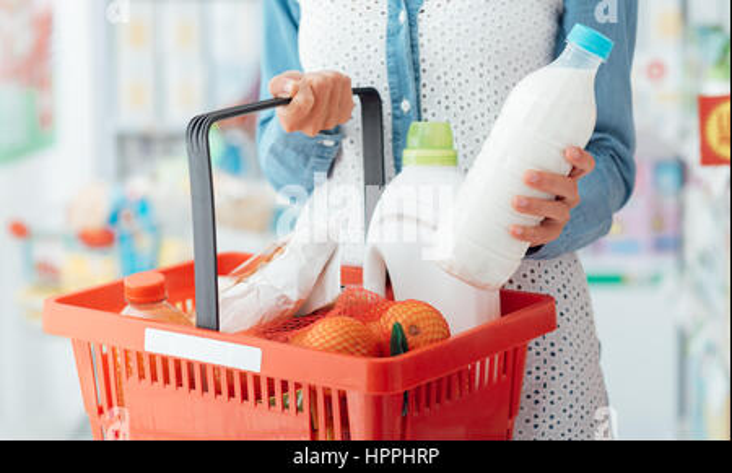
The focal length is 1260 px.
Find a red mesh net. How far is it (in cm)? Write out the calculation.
Pixel: (340, 308)
Endpoints: (251, 334), (391, 301)
Size in pixels = sqrt((391 - 251)**2 + (334 - 301)**2) = 144 px
Real size ~ 13.2 cm
Depth = focal length * real size / size in pixels = 1260 * 13.2 / 144 = 115.5 cm
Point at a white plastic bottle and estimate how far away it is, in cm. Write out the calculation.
Pixel: (521, 151)
Endpoints: (459, 275), (596, 31)
Size in pixels = sqrt((596 - 459)**2 + (275 - 31)**2) = 280 px
Real size ~ 23.1 cm
Depth = focal length * real size / size in pixels = 1260 * 23.1 / 280 = 104.0 cm
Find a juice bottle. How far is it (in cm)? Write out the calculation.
Pixel: (148, 309)
Endpoints: (119, 402), (160, 273)
Size in pixels = sqrt((160 - 119)**2 + (402 - 273)**2) = 135 px
Real size ~ 12.4 cm
Depth = focal length * real size / size in pixels = 1260 * 12.4 / 135 = 115.7 cm
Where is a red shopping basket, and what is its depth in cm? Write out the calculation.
Pixel: (283, 373)
Endpoints: (44, 324), (518, 377)
Size in pixels = sqrt((518 - 44)**2 + (377 - 324)**2) = 477 px
Real size ~ 41.3 cm
Depth = focal length * real size / size in pixels = 1260 * 41.3 / 477 = 109.1 cm
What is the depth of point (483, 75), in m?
1.352
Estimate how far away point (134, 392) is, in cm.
115.8
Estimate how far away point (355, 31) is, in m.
1.388
